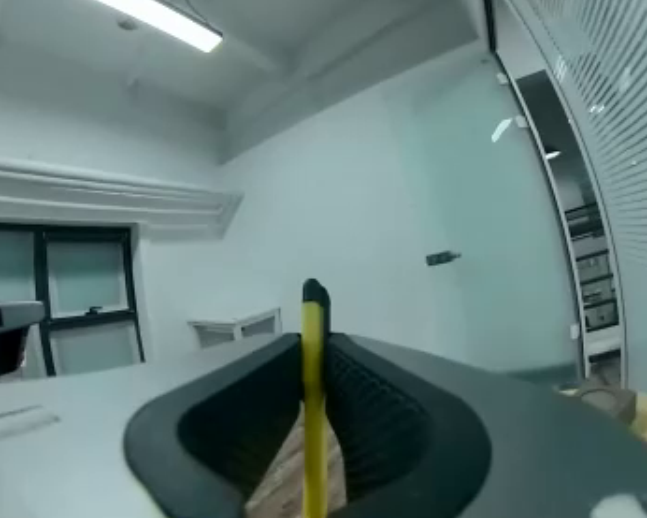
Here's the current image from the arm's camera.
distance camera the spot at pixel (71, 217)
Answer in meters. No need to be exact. 1.95 m.
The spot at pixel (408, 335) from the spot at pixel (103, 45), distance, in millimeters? 3668 mm.
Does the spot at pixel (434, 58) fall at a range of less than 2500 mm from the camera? Yep.
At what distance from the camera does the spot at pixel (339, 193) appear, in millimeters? 2302 mm.
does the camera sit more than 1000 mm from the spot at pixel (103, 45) Yep.
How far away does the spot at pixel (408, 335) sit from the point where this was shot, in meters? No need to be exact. 2.06 m.
